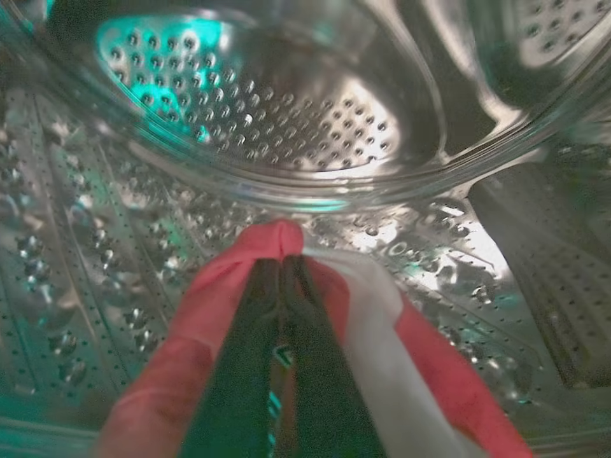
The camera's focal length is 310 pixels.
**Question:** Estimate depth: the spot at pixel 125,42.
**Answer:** Approximately 0.239 m.

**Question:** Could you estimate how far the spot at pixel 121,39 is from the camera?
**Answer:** Estimated at 0.237 m.

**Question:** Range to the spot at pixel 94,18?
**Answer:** About 0.218 m from the camera.

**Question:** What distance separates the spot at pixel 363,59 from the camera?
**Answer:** Approximately 0.263 m.

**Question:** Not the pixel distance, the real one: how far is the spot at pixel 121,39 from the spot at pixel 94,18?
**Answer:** 0.023 m or so.

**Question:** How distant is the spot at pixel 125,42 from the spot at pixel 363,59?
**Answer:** That's roughly 0.196 m.

